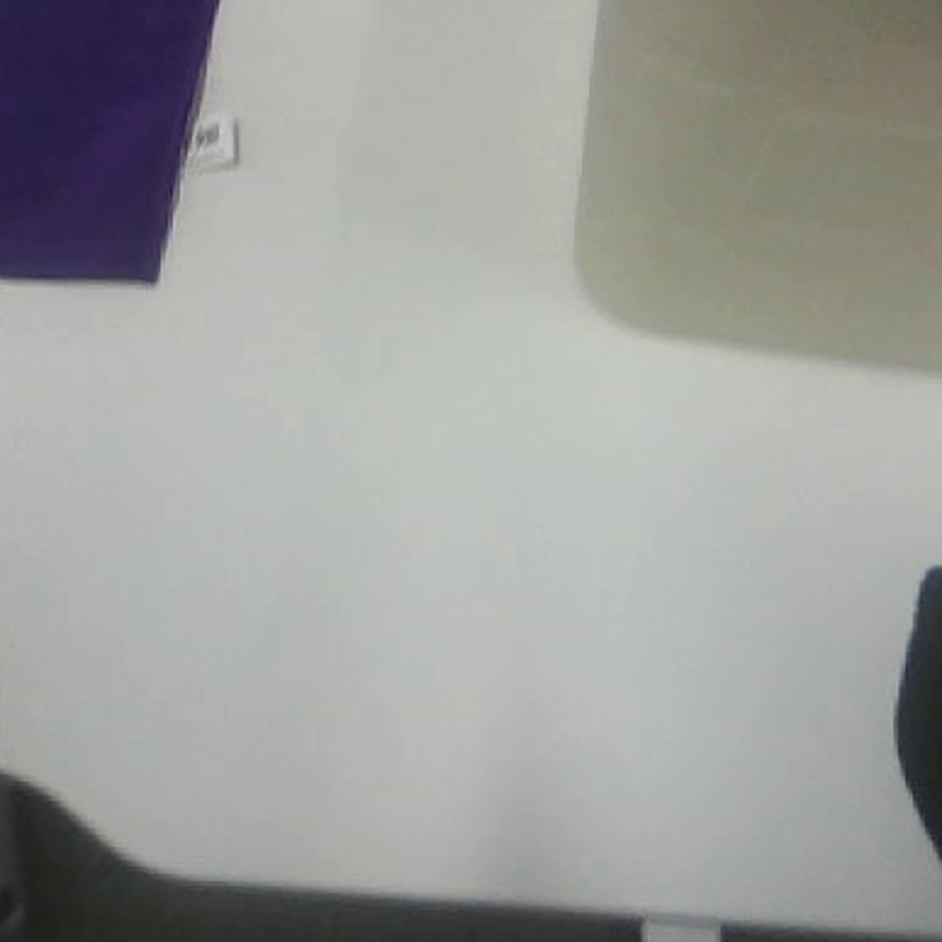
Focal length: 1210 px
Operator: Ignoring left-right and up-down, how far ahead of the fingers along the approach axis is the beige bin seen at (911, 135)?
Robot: Approx. 0.190 meters.
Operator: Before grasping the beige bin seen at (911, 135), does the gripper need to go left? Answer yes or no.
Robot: no
